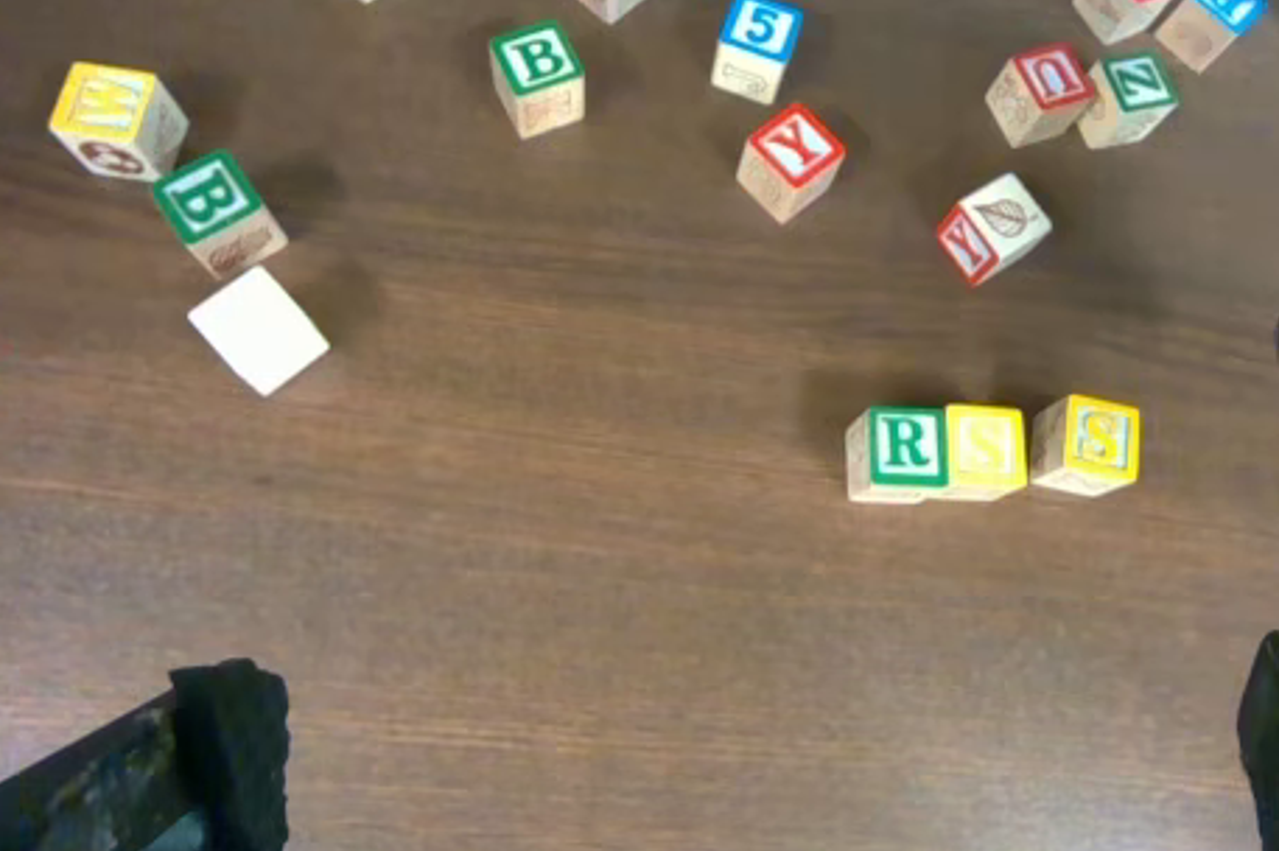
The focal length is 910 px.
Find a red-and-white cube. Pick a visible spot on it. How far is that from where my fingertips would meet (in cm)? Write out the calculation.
Where the fingertips would meet: pixel (728, 706), depth ≈ 9.5 cm
Red-and-white cube: pixel (796, 149), depth ≈ 37.0 cm
Forward = object depth - fingertip depth = 37.0 - 9.5 = 27.5 cm
Right of the fingertips ≈ 2.5 cm
Down from the fingertips ≈ -12.9 cm
Total distance = √(forward² + right² + down²) = √(27.5² + 2.5² + (-12.9)²) = 30.5 cm
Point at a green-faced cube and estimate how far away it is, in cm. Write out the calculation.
Location: (211, 202)
Opposite edges: (183, 239), (255, 191)
Size in pixels = √((255 - 183)² + (239 - 191)²) = 87 px
Physical size ≈ 3.0 cm
Depth = focal length × physical size / size in pixels = 910 × 3.0 / 87 = 31.4 cm
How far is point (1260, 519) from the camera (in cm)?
38.3
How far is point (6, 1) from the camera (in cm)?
37.3
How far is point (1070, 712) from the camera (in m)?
0.35
